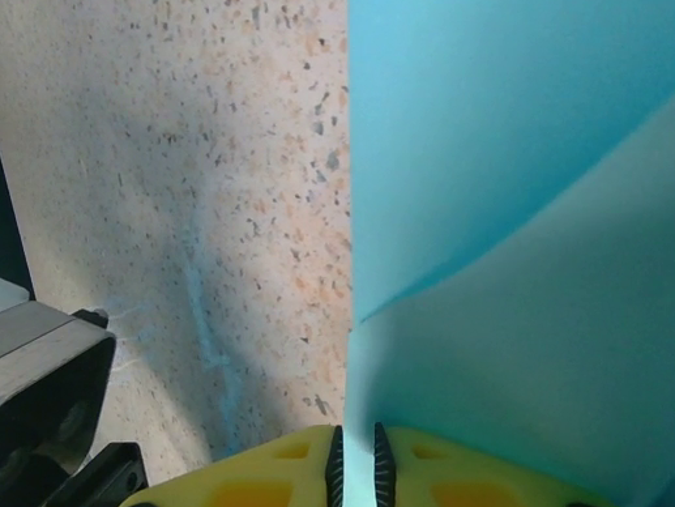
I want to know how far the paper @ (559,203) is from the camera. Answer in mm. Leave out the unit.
58
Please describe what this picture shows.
The picture shows a close view of yellow gripper fingers at the edge of a light blue sheet with a fold, above a pale speckled surface, with a silver and black object at the lower left.
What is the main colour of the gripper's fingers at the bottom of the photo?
The gripper's fingers are mainly yellow.
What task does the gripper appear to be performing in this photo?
The gripper appears to be grasping or handling the edge of a thin, folded sheet of material.
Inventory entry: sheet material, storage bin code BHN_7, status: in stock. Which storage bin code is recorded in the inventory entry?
The recorded storage bin code is BHN_7.
